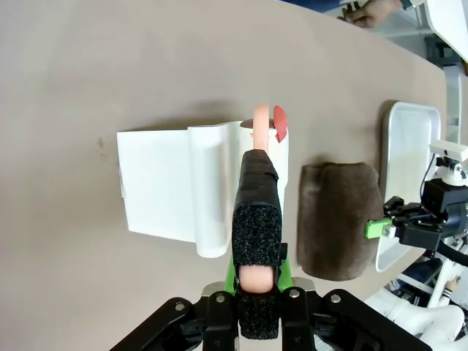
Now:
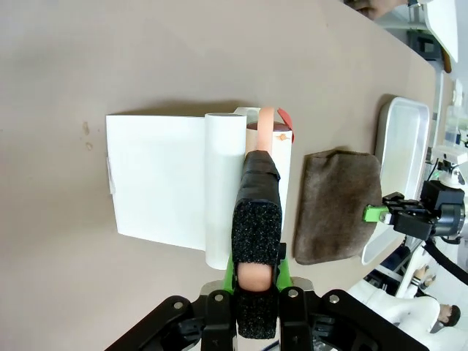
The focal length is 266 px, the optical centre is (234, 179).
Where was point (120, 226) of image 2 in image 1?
[130, 224]
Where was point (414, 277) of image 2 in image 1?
[445, 289]
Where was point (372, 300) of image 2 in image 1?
[394, 311]
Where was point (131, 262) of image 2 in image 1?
[140, 258]
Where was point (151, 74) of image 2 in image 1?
[152, 98]
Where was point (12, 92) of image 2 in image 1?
[40, 114]
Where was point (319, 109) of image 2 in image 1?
[314, 119]
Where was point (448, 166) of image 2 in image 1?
[450, 162]
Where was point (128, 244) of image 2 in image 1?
[138, 242]
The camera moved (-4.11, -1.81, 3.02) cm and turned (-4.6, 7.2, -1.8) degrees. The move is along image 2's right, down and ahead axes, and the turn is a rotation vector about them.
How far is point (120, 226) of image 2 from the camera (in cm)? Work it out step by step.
Same point in image 1: (130, 224)
Lens distortion: too large to triangulate
Depth by eye ≈ 21.6 cm
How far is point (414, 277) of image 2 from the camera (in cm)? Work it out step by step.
Same point in image 1: (445, 289)
Lens distortion: too large to triangulate
Depth by eye ≈ 190.3 cm
